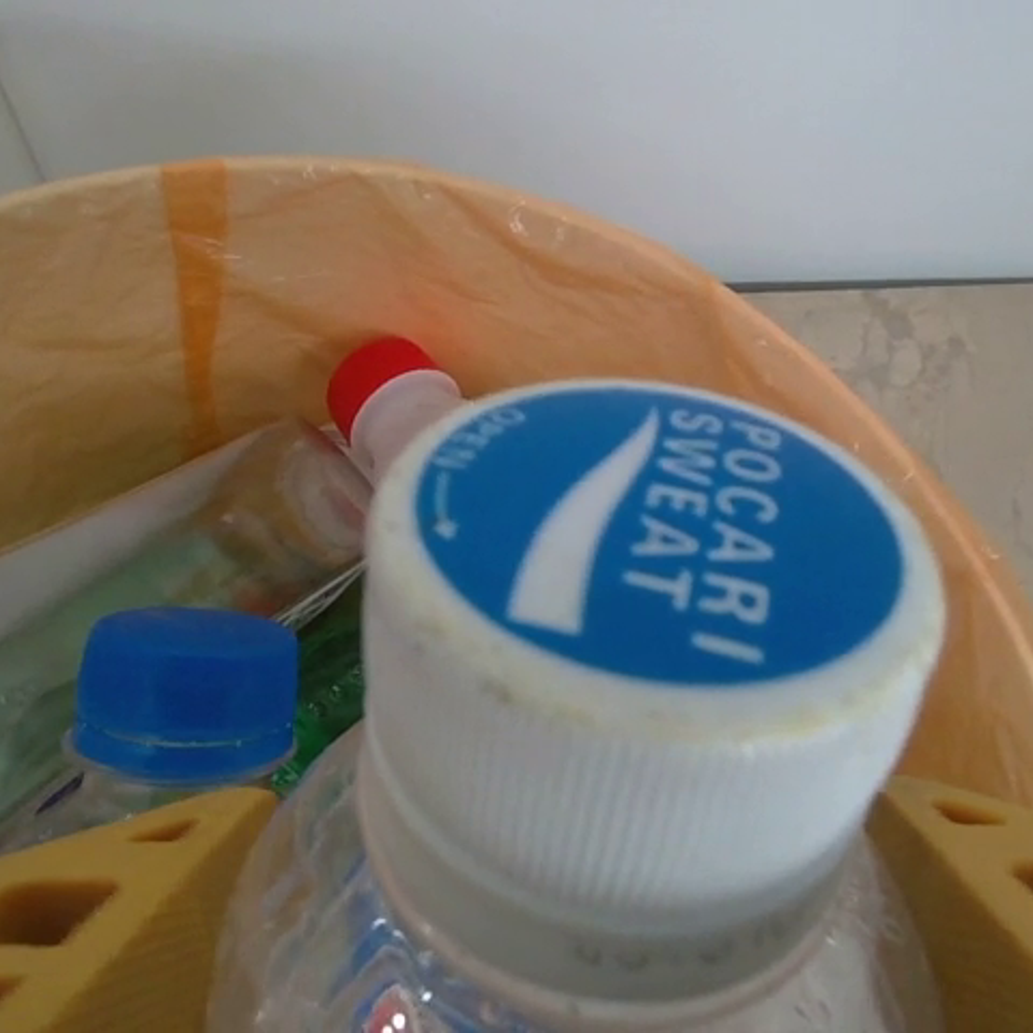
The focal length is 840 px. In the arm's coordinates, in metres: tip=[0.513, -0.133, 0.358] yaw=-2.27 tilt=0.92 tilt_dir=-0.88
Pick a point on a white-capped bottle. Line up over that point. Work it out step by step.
White-capped bottle: at (646, 584)
Where the gripper would land: (558, 817)
Gap right in the picture: about -0.004 m
Gap up in the picture: about 0.012 m
Picture right, in the arm's axes = (cos(yaw), sin(yaw)) = (cos(-2.27), sin(-2.27)) = (-0.644, -0.765)
Picture up, in the arm's axes = (-sin(yaw), cos(yaw)) = (0.765, -0.644)
Move = gap right * picture right + gap up * picture up = -0.004 * (-0.644, -0.765) + 0.012 * (0.765, -0.644) = (0.012, -0.005) m
New position = tip + move = (0.513, -0.133) + (0.012, -0.005) = (0.525, -0.138) m
Distance to move = sqrt(0.012^2 + (-0.005)^2) = 0.013 m
Lined up to begin with (within 0.02 m)? 0.013 < 0.02, so yes
